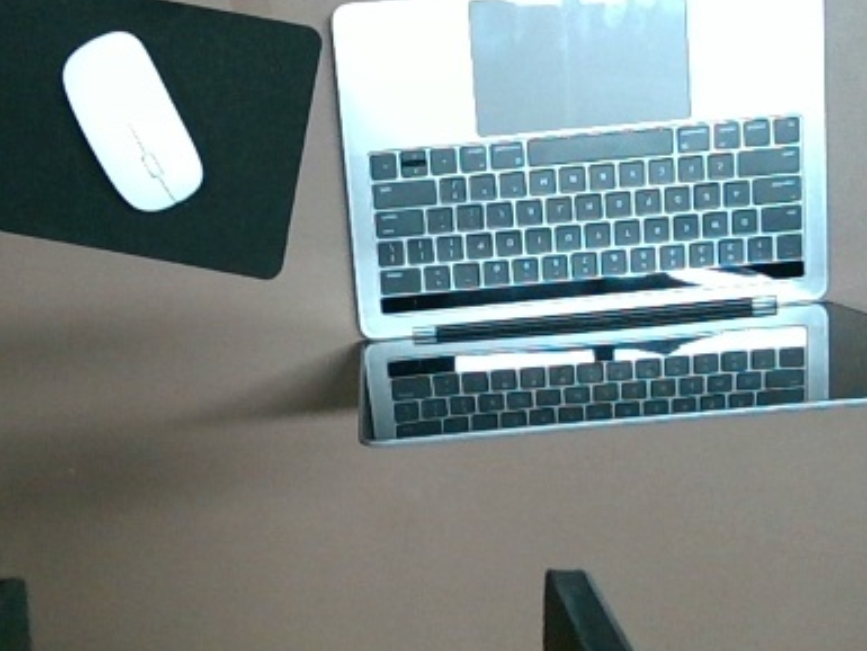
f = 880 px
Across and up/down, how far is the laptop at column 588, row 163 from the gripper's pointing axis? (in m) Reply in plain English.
You'd move 0.161 meters right and 0.092 meters up.

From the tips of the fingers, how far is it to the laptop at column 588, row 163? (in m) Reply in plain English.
roughly 0.435 meters

